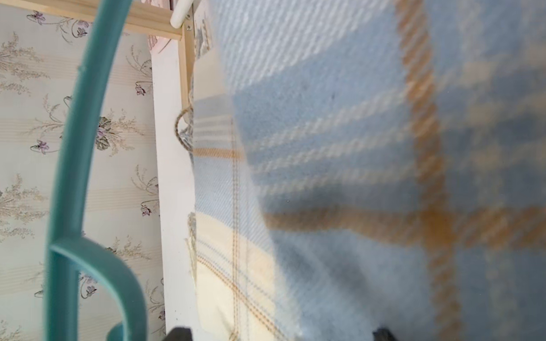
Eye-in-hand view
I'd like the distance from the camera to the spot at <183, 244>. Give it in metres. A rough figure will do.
Roughly 0.42 m.

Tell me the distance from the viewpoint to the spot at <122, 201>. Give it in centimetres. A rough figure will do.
Roughly 57 cm.

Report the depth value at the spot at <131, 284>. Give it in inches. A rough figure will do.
Roughly 3 in.

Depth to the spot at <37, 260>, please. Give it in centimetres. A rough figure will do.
Roughly 50 cm.

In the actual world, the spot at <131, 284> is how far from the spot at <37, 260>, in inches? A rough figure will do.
Roughly 22 in.

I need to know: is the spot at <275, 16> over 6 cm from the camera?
Yes.

